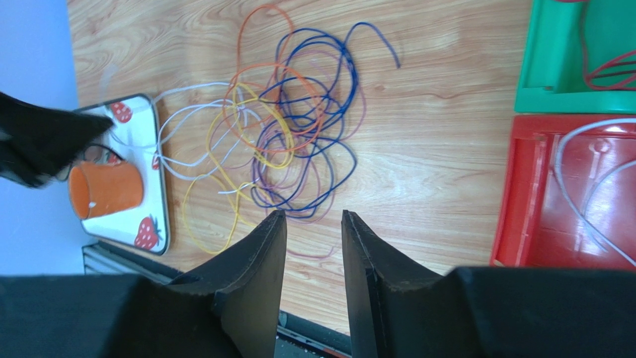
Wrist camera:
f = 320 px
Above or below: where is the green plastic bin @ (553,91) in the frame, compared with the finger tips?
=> In the frame, the green plastic bin @ (553,91) is above the finger tips.
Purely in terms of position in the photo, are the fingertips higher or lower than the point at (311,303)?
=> The fingertips are higher in the photo.
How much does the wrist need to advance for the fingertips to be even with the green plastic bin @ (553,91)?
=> About 7.7 centimetres.
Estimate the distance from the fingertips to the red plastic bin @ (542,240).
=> I'd put it at 19.4 centimetres.
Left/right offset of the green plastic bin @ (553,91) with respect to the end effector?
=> Probably 14.2 centimetres right.
